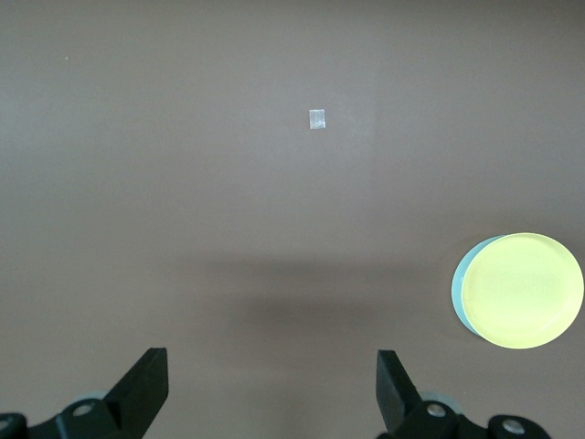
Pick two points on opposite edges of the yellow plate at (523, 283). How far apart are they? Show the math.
Real size: about 17.8 cm
Edge pixels: (522, 233), (522, 347)
Size in the image = 347 - 233 = 114 px
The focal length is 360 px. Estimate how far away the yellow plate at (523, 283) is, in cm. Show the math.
Distance from the camera = focal length * real size / size in the image = 360 * 17.8 / 114 = 56.2 cm
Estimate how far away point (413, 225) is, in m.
0.567
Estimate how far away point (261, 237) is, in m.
0.581
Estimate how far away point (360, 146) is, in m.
0.557
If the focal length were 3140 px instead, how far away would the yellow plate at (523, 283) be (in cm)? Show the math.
Distance from the camera = focal length * real size / size in the image = 3140 * 17.8 / 114 = 490.3 cm
